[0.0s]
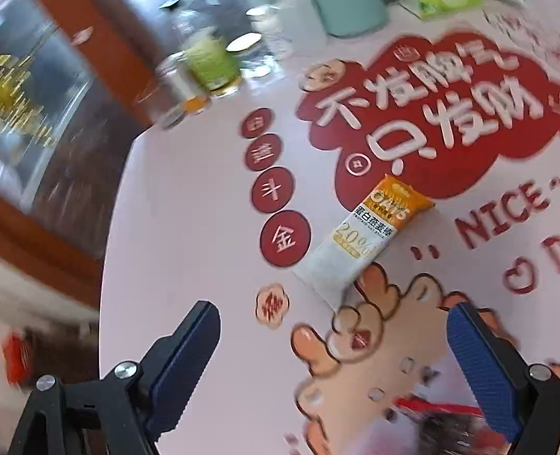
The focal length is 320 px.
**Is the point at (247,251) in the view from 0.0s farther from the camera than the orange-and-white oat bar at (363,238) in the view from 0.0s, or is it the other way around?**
point at (247,251) in the view from 0.0s

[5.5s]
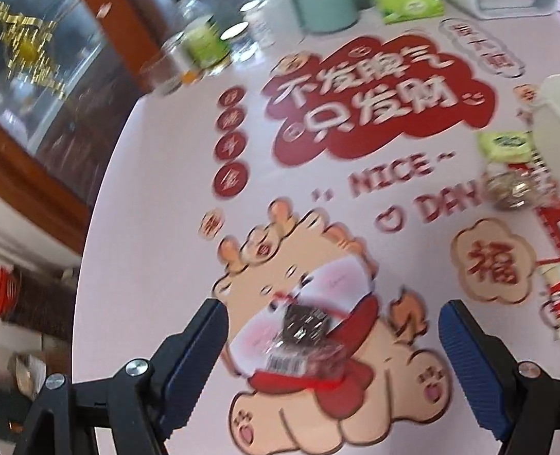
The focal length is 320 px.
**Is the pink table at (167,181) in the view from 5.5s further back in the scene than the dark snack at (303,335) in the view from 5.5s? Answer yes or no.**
yes

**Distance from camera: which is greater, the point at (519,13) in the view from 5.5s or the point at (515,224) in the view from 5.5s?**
point at (519,13) in the view from 5.5s

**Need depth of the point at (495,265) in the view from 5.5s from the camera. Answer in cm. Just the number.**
23.6

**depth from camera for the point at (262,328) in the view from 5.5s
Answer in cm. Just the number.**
29.6

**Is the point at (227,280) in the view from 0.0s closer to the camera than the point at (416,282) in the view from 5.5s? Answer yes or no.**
no

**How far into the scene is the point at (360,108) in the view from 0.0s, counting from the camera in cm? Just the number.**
35.2

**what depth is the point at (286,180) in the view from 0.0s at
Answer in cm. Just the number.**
34.6

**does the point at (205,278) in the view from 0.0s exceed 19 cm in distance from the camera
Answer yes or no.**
yes

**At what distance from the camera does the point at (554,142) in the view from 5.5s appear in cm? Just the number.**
21.8

